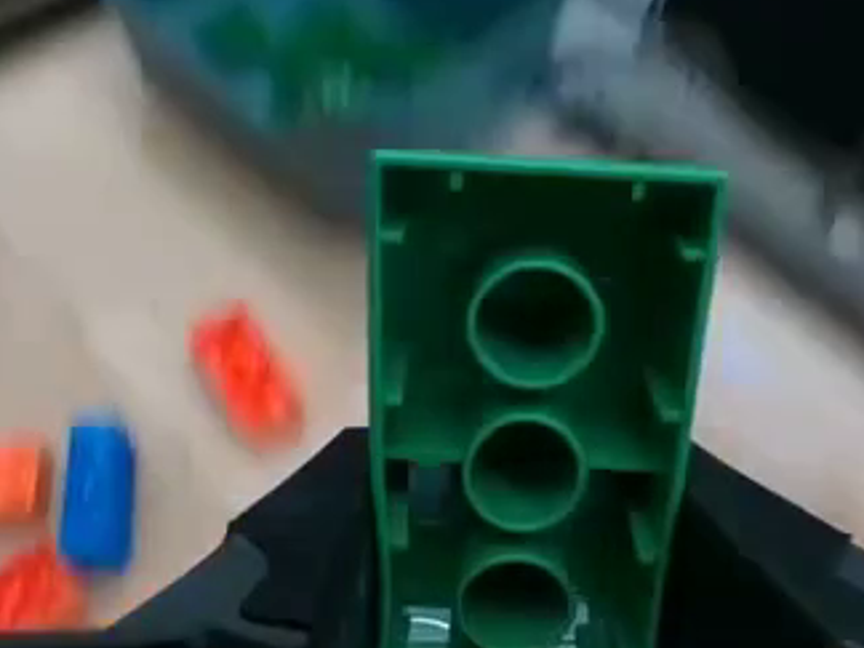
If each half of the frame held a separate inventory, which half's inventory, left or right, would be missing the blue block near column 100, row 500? right
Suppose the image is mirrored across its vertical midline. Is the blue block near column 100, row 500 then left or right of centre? right
